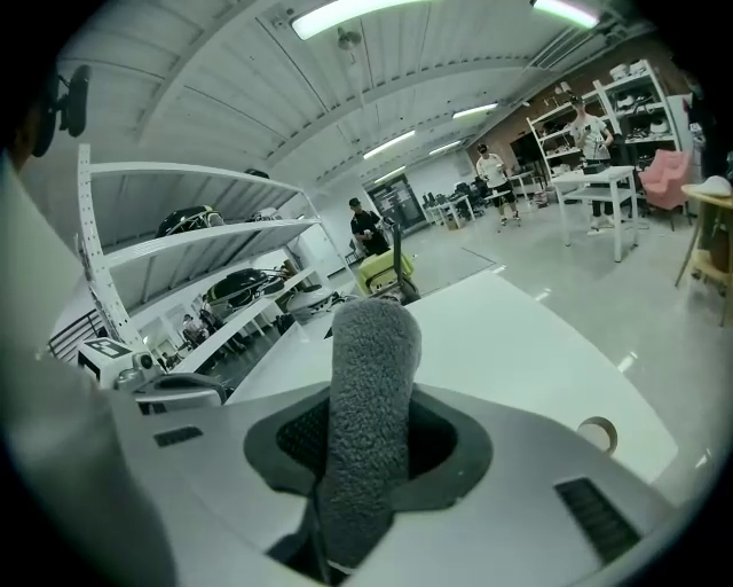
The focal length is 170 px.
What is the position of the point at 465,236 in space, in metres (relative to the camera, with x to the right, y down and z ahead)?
(2.074, -1.229, 3.377)

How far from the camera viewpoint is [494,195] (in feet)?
7.860

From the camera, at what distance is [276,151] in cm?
199.8

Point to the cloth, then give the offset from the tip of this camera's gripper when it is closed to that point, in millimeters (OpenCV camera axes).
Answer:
[368, 413], offset (6, -6, -47)

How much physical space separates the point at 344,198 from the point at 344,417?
564.0cm

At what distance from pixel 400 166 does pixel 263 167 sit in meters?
4.070

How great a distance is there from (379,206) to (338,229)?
1510 mm

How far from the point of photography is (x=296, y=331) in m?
1.415

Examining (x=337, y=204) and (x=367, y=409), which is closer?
(x=367, y=409)

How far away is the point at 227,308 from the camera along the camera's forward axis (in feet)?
2.733

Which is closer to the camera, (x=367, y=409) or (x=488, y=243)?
(x=367, y=409)

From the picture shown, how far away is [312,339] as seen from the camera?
1.104 metres

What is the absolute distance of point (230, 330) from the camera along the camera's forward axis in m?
0.565

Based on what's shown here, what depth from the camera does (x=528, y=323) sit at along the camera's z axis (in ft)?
0.888

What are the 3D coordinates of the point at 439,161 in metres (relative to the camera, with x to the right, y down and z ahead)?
(2.140, -4.091, 4.366)

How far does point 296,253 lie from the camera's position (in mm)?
2103

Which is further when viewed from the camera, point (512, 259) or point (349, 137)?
point (349, 137)

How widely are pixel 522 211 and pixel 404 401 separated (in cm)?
473.4
